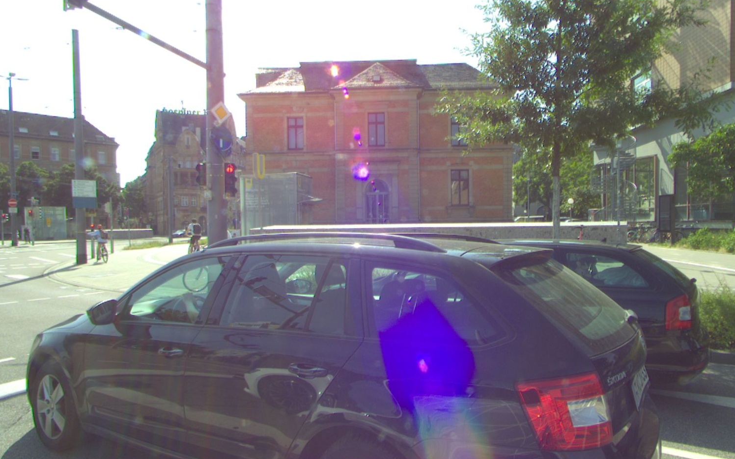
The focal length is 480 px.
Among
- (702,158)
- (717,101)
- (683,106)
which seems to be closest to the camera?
(717,101)

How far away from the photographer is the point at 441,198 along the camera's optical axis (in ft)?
118

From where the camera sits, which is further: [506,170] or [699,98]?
[506,170]

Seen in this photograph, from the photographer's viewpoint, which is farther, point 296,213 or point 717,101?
point 296,213

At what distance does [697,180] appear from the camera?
2191 cm

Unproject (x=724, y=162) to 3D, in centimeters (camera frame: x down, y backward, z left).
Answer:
(-293, -2145, -1631)

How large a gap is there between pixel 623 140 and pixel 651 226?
26992mm

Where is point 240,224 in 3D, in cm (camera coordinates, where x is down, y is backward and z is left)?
(-26, -2786, 719)

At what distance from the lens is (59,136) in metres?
81.2

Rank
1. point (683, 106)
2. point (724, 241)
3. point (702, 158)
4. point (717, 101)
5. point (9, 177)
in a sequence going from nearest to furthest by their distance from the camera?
1. point (717, 101)
2. point (683, 106)
3. point (724, 241)
4. point (702, 158)
5. point (9, 177)

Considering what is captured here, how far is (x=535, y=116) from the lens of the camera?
273 inches

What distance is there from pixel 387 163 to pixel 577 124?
2895 centimetres

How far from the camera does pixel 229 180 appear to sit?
11.9 meters

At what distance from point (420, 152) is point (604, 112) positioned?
2947 centimetres

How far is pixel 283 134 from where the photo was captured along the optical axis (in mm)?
36812

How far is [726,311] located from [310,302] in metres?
5.26

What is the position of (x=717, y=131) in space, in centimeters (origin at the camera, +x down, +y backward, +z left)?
(-117, -588, -438)

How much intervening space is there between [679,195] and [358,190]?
20661 millimetres

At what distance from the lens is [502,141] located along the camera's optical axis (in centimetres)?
815

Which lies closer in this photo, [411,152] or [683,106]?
[683,106]

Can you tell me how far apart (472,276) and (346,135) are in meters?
34.4

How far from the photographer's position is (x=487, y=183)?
117ft

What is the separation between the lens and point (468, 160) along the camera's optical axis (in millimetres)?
35678
